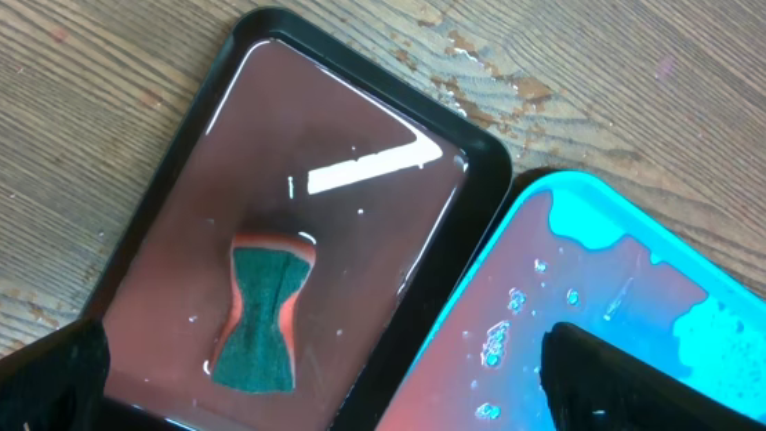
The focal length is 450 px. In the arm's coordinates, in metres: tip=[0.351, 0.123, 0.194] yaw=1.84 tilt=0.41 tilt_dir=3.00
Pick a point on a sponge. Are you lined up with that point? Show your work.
Sponge: at (273, 257)
Where the gripper would land: (273, 209)
Error right in the picture ≈ -0.002 m
Error up in the picture ≈ -0.025 m
Picture right, in the arm's axes = (cos(yaw), sin(yaw)) = (cos(1.84), sin(1.84)) = (-0.266, 0.964)
Picture up, in the arm's axes = (-sin(yaw), cos(yaw)) = (-0.964, -0.266)
Move = error right × picture right + error up × picture up = -0.002 × (-0.266, 0.964) + (-0.025) × (-0.964, -0.266) = (0.025, 0.005) m
Target = tip + move = (0.351, 0.123) + (0.025, 0.005) = (0.376, 0.128) m
Length of the move = √(0.025² + 0.005²) = 0.025 m
Lined up (within 0.02 m)? 0.025 ≥ 0.02, so no
